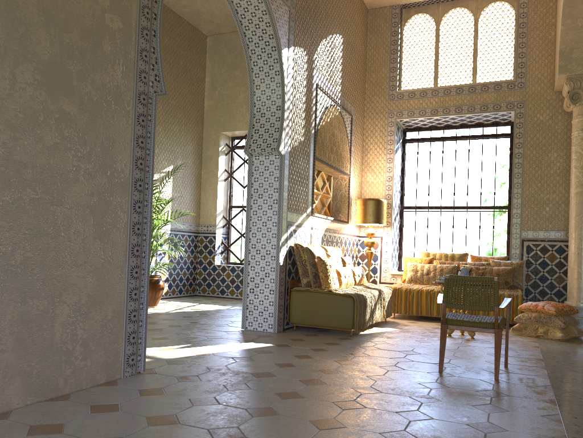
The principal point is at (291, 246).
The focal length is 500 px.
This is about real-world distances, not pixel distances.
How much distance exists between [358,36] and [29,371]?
11246 mm

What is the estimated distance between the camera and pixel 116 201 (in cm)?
520

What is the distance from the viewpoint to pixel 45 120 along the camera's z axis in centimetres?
438

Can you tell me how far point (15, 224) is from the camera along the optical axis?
13.6 ft

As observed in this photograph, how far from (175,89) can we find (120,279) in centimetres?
1016

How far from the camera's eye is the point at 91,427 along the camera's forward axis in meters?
3.86

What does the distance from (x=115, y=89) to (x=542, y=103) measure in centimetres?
1021

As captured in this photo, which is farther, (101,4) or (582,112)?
(582,112)

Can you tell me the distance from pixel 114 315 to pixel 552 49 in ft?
37.5

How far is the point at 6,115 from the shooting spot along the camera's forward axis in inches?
159

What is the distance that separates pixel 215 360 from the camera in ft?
20.9

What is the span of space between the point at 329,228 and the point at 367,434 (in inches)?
295

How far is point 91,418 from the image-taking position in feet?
13.3

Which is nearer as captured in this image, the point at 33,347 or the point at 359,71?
the point at 33,347

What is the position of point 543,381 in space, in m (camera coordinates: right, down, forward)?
(2.96, 1.58, 5.93)

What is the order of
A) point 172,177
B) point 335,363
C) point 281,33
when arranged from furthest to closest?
point 172,177, point 281,33, point 335,363

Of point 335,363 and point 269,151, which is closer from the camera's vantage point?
point 335,363

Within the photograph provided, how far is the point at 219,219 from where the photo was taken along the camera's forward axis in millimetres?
15330

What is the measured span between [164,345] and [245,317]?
6.63ft

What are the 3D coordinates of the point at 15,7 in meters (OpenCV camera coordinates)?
(-2.24, -1.94, 4.09)

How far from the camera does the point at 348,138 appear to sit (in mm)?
12157

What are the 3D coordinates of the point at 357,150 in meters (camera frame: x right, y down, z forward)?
(1.71, -2.49, 12.99)

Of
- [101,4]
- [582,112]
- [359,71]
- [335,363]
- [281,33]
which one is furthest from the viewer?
[359,71]
